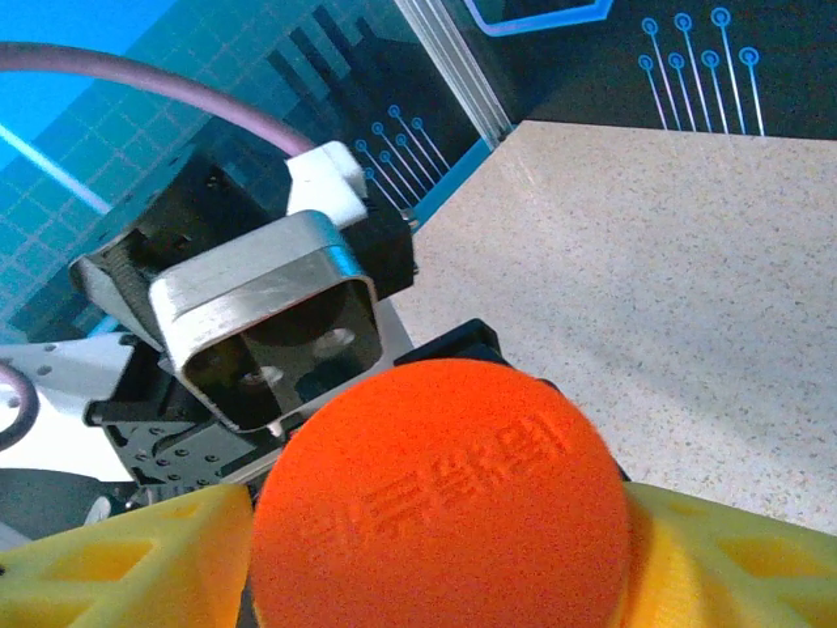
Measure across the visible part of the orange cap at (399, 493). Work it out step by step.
True span ≈ 5.1 cm
Endpoints: (262, 493), (623, 493)
Apparent span = 623 - 262 = 361 px
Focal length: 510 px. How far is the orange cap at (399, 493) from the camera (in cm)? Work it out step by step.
Depth = focal length * true span / apparent span = 510 * 5.1 / 361 = 7.2 cm
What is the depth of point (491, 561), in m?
0.066
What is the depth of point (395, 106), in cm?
77.8
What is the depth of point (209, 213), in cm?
17.4
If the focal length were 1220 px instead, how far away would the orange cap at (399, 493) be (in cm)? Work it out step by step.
Depth = focal length * true span / apparent span = 1220 * 5.1 / 361 = 17.2 cm
